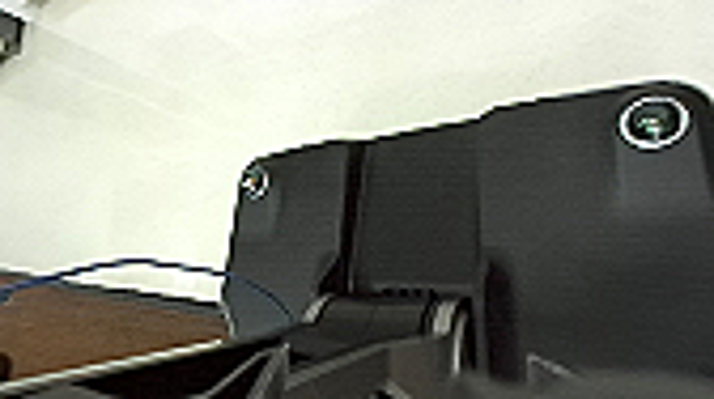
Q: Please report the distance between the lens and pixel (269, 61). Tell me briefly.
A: In this image, the depth of pixel (269, 61) is roughly 1032 millimeters.
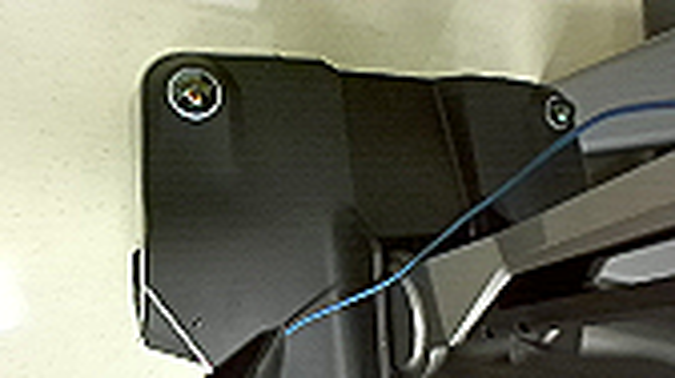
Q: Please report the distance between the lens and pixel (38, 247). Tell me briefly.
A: In this image, the depth of pixel (38, 247) is roughly 558 millimeters.
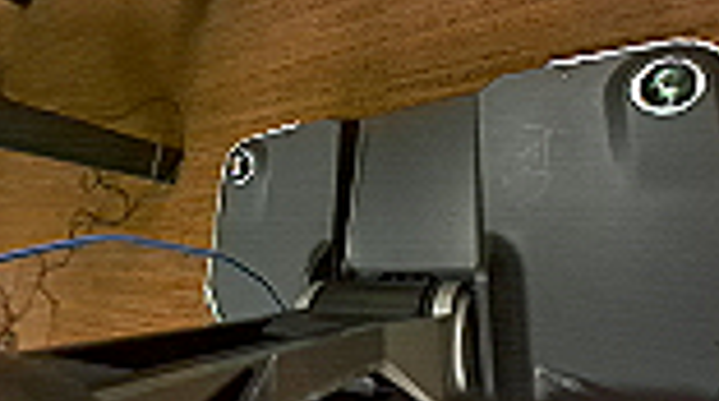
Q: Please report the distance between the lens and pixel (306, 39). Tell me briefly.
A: In this image, the depth of pixel (306, 39) is roughly 879 millimeters.
